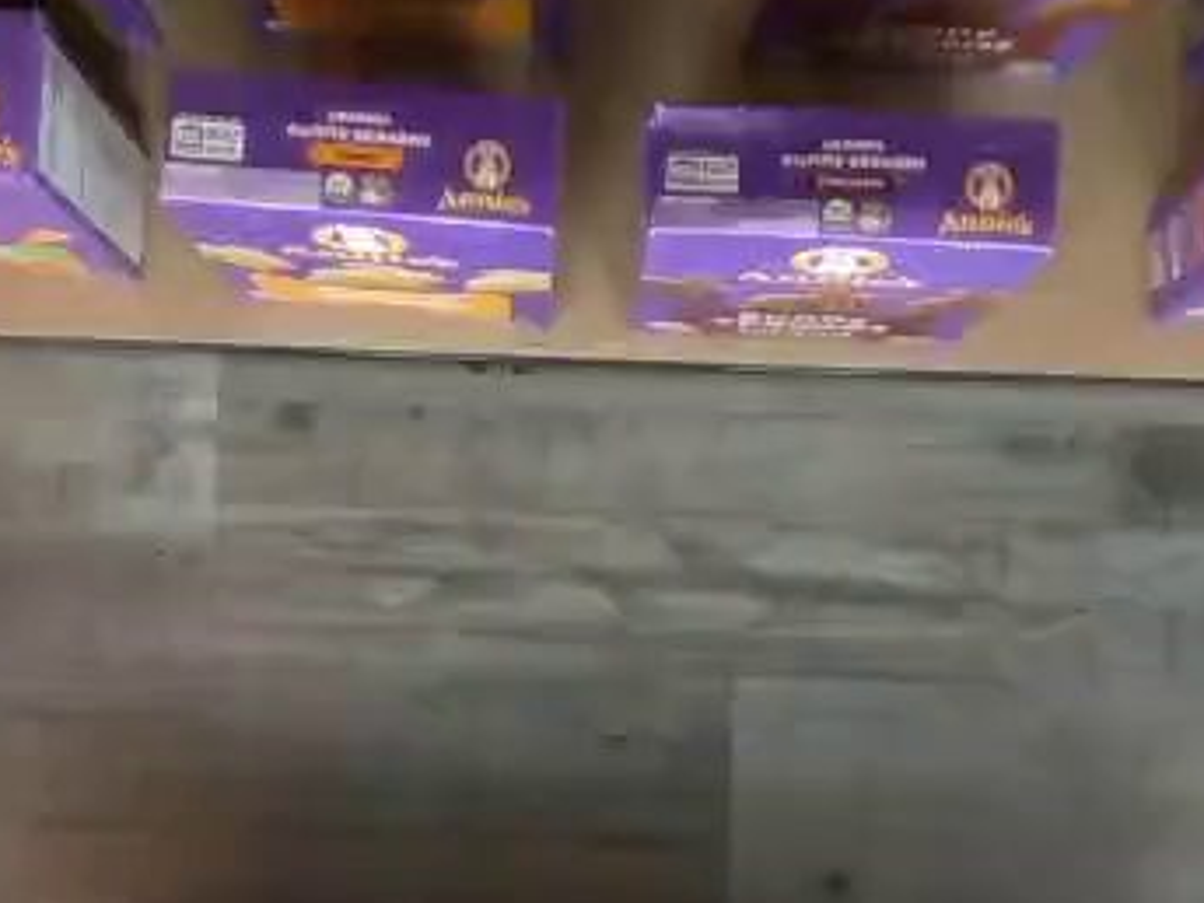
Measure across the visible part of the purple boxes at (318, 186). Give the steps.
Actual span ≈ 13.7 cm
Edges: (165, 173), (556, 208)
Span in pixels = sqrt((556 - 165)^2 + (208 - 173)^2) = 393 px
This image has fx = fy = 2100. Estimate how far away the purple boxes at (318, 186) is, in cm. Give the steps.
Distance = focal length * actual span / span in pixels = 2100 * 13.7 / 393 = 73.2 cm
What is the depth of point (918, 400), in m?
1.011
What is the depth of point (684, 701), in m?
1.015
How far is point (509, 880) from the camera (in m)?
1.019
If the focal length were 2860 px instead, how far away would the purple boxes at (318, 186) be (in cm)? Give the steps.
Distance = focal length * actual span / span in pixels = 2860 * 13.7 / 393 = 99.7 cm
